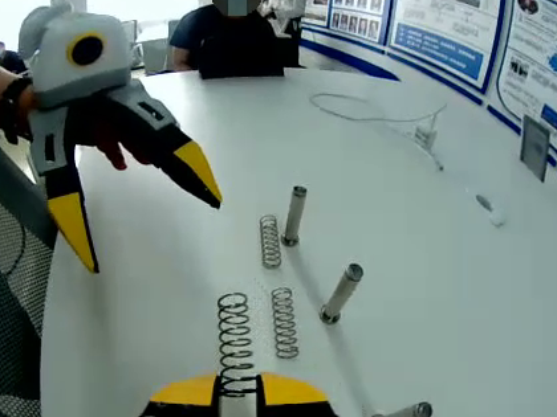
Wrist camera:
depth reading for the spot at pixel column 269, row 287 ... 8 inches
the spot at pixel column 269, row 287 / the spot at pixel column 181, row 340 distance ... 3 inches
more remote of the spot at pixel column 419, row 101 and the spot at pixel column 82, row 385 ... the spot at pixel column 419, row 101
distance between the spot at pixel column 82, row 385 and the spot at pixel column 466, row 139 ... 34 inches
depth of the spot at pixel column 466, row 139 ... 24 inches
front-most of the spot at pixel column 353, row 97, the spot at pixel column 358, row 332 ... the spot at pixel column 358, row 332
